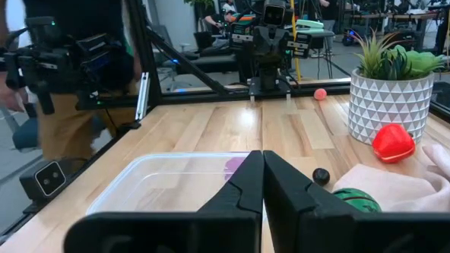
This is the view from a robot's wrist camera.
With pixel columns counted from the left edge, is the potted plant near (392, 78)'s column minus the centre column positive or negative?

positive

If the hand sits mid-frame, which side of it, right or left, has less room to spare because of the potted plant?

right

